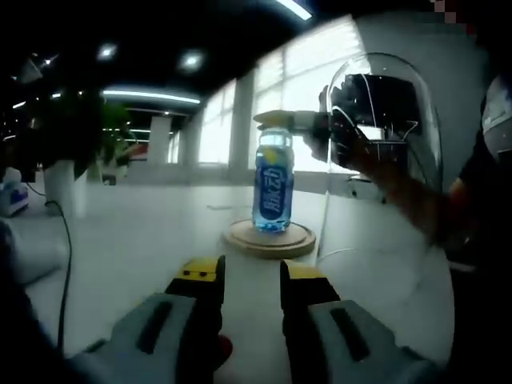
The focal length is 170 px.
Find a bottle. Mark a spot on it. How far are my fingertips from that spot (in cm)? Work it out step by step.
Where the fingertips would meet: at (258, 253), depth: about 12.4 cm
Bottle: at (274, 154), depth: about 27.6 cm
Ahead = object depth - fingertip depth = 27.6 - 12.4 = 15.2 cm
Right of the fingertips: about 2.4 cm
Down from the fingertips: about -10.6 cm
Total distance = sqrt(ahead^2 + right^2 + down^2) = sqrt(15.2^2 + 2.4^2 + (-10.6)^2) = 18.7 cm
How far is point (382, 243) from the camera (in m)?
0.279
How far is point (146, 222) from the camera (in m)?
0.349
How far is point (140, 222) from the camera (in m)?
0.338
